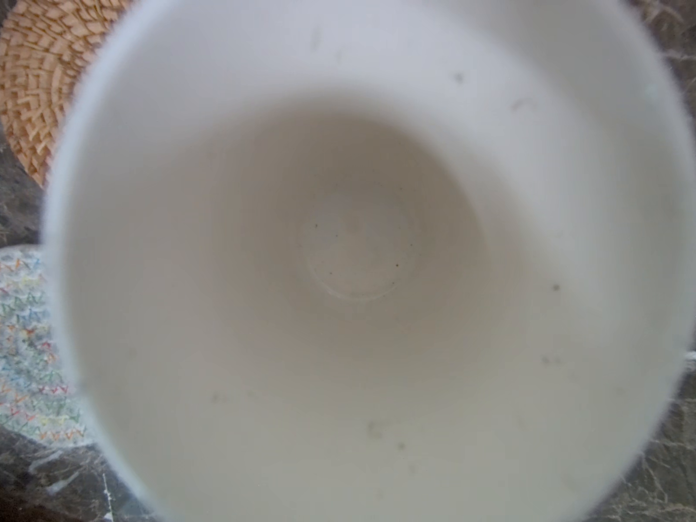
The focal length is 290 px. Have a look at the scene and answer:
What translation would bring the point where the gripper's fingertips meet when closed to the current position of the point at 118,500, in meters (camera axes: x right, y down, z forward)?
(-0.145, 0.088, 0.095)

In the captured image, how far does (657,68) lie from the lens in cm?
14.1

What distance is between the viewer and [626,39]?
13.6 cm

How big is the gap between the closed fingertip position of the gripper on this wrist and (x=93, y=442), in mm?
185

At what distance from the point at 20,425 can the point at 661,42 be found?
0.391 m

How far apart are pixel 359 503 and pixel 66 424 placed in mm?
199

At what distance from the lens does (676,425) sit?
0.571 ft

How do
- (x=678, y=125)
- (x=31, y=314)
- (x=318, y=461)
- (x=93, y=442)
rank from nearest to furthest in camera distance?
1. (x=318, y=461)
2. (x=678, y=125)
3. (x=31, y=314)
4. (x=93, y=442)

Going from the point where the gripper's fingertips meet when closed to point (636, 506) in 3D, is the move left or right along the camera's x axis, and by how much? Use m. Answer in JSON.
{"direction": "right", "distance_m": 0.189}

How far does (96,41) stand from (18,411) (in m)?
0.186

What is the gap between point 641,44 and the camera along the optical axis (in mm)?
144

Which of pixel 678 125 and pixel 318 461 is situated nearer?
pixel 318 461

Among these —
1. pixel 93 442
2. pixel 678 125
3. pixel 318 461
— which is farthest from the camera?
pixel 93 442

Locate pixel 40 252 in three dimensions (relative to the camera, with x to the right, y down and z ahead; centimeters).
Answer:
(-15.3, -0.4, 15.6)

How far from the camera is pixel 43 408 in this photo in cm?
17.2

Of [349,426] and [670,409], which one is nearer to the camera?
[349,426]

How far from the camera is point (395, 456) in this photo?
0.211 feet

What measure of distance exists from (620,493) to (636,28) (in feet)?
0.858

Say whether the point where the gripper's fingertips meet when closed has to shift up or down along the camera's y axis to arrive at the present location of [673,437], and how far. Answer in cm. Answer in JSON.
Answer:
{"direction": "down", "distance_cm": 5.6}

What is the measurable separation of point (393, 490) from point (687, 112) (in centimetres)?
22.4

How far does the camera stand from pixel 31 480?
188 mm

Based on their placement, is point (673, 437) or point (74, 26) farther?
point (673, 437)

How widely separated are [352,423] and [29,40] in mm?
208

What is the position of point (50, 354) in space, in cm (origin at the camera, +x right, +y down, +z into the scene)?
(-15.9, 4.7, 16.7)

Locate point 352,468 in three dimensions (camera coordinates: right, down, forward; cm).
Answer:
(0.1, 4.2, 6.4)

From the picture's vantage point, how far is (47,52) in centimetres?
14.2

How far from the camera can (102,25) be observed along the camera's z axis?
14.0cm
